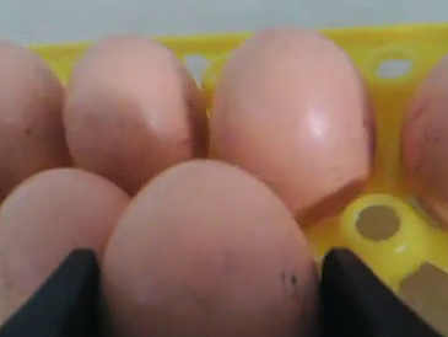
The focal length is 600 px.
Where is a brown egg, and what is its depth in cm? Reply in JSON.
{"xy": [211, 295], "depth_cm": 9.6}
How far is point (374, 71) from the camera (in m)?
0.171
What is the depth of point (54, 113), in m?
0.185
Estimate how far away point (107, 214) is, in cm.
14.4
